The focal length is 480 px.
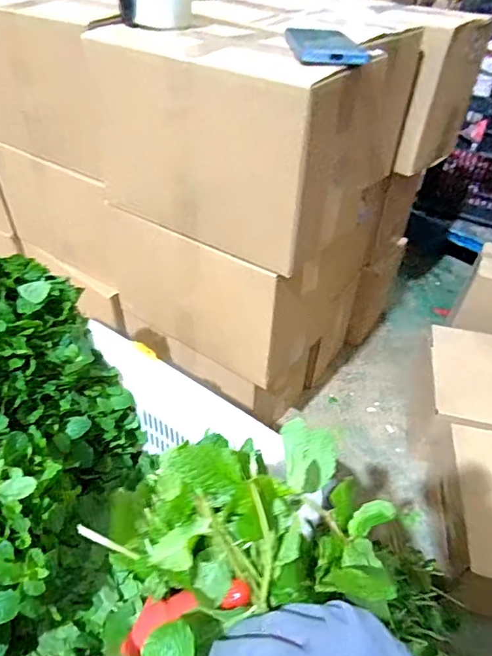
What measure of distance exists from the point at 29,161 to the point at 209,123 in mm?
535

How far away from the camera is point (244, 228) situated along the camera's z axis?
2.121 ft

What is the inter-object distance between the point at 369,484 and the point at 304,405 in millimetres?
246

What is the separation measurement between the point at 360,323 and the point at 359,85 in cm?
79.3

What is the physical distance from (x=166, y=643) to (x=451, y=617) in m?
0.719

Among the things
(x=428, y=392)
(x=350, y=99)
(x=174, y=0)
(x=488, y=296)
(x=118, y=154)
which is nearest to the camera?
(x=350, y=99)

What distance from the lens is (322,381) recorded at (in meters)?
1.178

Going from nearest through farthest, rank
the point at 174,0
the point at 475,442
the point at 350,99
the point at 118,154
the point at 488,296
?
the point at 350,99 < the point at 174,0 < the point at 118,154 < the point at 475,442 < the point at 488,296

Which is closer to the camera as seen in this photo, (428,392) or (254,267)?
(254,267)

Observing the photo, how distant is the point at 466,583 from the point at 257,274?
64.0 centimetres

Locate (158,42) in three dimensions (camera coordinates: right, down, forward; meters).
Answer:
(-0.108, -0.351, 0.606)

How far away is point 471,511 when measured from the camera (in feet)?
2.494

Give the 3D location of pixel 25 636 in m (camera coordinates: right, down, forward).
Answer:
(-0.249, 0.349, 0.515)

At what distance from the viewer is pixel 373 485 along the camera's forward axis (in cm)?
95.0

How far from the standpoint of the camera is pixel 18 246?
1.180m

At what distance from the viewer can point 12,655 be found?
1.659ft

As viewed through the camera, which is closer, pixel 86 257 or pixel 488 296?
pixel 86 257

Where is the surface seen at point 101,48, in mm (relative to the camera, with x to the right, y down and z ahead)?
(-186, -359, 631)

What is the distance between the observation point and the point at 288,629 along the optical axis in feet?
0.845

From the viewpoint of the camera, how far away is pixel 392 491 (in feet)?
3.061

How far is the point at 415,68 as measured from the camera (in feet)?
2.663

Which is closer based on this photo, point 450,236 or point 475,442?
point 475,442

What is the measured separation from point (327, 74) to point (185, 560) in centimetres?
49.6
